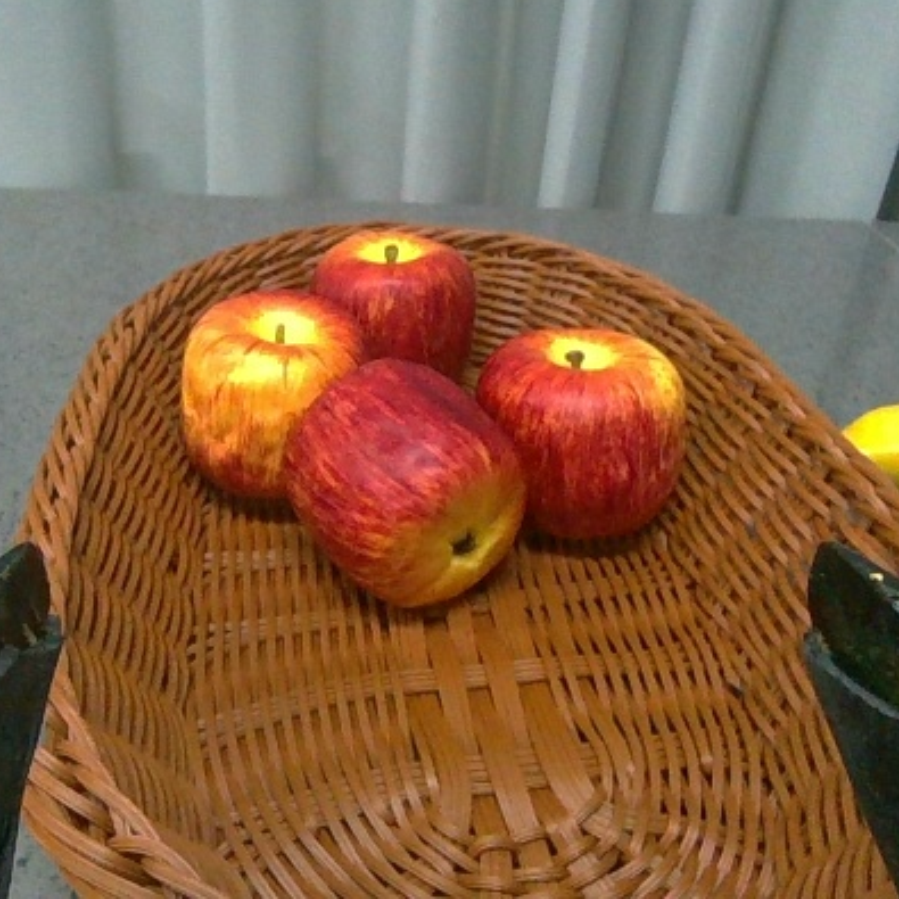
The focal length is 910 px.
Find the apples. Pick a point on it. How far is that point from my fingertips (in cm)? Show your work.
Where the fingertips would meet: pixel (412, 557), depth: about 10.2 cm
Apples: pixel (401, 479), depth: about 25.4 cm
Ahead = object depth - fingertip depth = 25.4 - 10.2 = 15.2 cm
Right of the fingertips: about 1.0 cm
Down from the fingertips: about 1.0 cm
Straight-line distance = sqrt(ahead^2 + right^2 + down^2) = sqrt(15.2^2 + 1.0^2 + 1.0^2) = 15.3 cm
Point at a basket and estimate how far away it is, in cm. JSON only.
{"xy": [513, 761], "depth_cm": 23.9}
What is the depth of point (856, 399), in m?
0.43
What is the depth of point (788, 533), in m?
0.27
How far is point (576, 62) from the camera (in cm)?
60.8
